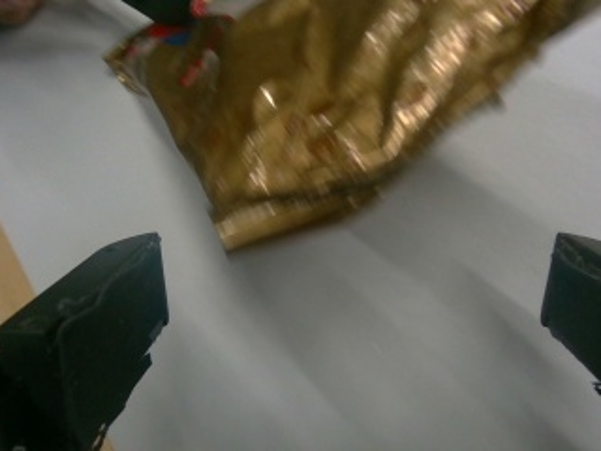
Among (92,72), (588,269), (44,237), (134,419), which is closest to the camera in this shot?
(588,269)

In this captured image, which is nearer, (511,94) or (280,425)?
(280,425)

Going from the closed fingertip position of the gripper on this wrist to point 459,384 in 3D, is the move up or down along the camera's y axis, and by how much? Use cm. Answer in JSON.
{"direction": "down", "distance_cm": 3.7}

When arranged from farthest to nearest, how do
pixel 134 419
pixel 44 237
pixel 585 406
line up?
pixel 44 237
pixel 134 419
pixel 585 406

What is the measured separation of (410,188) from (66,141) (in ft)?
0.49

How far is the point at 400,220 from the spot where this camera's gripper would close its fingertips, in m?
0.03

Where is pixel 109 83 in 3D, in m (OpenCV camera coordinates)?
(-0.089, -0.066, 0.194)

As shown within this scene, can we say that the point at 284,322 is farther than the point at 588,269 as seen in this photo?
Yes

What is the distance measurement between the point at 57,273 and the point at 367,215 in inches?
4.55

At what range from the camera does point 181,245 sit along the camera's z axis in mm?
148

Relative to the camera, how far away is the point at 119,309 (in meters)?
0.07

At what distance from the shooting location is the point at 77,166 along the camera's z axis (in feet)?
0.58

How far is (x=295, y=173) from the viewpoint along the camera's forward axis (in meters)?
0.10

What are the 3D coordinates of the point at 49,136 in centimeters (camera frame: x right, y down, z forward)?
(-11.2, -4.0, 18.7)

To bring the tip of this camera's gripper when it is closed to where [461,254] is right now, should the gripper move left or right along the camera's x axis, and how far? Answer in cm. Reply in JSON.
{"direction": "right", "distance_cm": 3.5}

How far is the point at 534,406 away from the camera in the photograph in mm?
103

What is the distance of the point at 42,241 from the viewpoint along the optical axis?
0.534 ft

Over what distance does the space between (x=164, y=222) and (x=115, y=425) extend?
68mm

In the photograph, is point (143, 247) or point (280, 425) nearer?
point (143, 247)

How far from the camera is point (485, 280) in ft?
0.39

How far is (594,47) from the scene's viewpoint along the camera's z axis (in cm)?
14.2

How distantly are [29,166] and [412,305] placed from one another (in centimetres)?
17.1

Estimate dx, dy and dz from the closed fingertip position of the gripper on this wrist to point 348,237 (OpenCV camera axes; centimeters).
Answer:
(0.2, -0.2, 2.2)

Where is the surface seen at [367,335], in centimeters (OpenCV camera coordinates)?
(2.0, 3.2, 11.9)

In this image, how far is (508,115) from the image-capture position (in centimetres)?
13.9

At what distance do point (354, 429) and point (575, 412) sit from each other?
0.06m

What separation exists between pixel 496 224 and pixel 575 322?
50 millimetres
